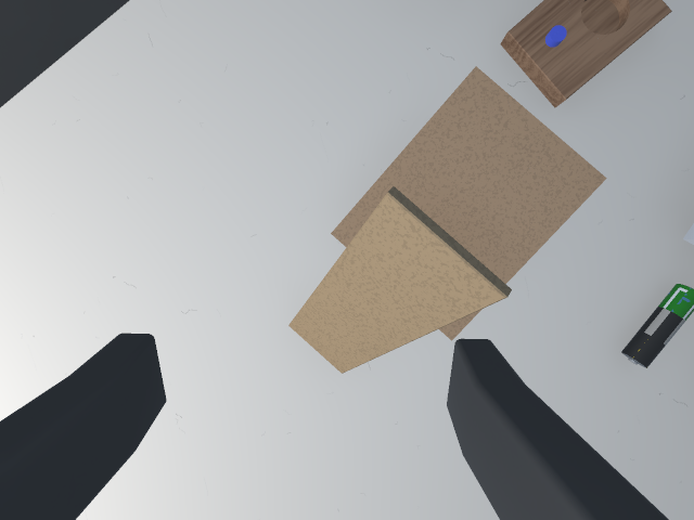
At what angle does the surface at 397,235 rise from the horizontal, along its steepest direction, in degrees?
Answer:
54°
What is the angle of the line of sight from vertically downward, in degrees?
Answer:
7°
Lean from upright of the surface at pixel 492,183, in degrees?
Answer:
90°
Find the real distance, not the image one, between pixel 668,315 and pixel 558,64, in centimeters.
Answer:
15.2 cm
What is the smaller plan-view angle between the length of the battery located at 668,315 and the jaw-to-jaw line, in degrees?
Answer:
56°
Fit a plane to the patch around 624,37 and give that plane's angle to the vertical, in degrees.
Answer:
90°
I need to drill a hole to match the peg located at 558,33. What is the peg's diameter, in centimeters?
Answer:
0.8 cm
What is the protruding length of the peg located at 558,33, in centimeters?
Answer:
0.6 cm
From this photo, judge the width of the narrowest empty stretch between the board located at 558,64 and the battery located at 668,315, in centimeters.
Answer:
12.2 cm
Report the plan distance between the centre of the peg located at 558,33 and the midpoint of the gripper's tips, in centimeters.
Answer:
17.9 cm
